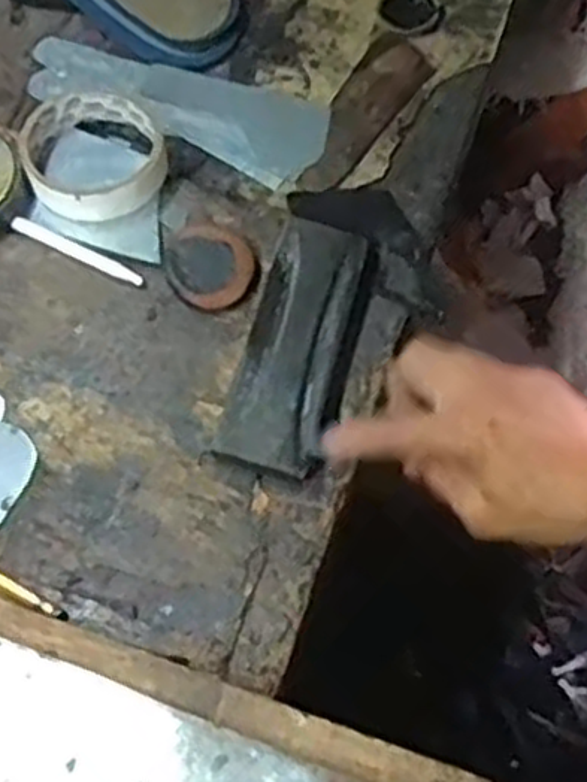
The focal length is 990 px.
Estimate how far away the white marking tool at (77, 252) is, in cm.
58.1
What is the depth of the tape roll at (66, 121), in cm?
60.4
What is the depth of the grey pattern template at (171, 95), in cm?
65.4
